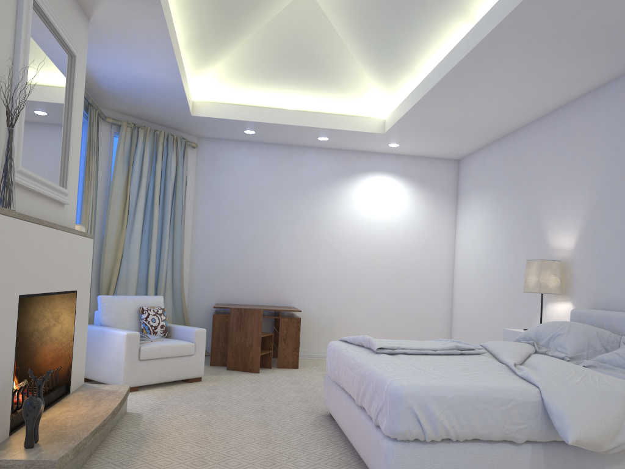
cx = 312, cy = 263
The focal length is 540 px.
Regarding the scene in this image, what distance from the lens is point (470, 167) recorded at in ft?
20.8

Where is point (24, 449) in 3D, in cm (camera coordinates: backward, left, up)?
(-218, 116, -75)

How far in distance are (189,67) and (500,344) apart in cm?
358

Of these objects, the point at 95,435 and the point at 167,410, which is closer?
the point at 95,435

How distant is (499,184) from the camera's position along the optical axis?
560 centimetres

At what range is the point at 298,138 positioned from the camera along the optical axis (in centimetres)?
606

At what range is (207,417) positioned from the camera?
3475mm

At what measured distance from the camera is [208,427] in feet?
10.6

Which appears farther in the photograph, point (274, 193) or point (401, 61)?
point (274, 193)

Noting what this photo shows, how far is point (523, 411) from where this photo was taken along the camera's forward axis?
2.24 meters

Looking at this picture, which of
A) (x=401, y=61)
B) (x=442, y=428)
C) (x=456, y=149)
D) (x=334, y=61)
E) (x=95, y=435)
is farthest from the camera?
(x=456, y=149)

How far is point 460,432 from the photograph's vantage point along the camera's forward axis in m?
2.21

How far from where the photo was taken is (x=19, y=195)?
2.54 m

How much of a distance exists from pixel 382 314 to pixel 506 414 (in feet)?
14.0

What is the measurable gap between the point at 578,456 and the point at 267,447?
152cm

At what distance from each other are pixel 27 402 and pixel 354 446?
1.52 meters

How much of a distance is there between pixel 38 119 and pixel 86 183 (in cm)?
216

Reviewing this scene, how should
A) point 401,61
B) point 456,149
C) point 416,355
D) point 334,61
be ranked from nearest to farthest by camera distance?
point 416,355 < point 401,61 < point 334,61 < point 456,149

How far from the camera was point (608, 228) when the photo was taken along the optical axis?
391cm

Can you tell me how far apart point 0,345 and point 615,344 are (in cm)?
340

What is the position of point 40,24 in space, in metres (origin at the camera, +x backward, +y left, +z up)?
(-2.65, 1.33, 1.17)

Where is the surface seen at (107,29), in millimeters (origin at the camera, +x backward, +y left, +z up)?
(-3573, 1358, 1550)
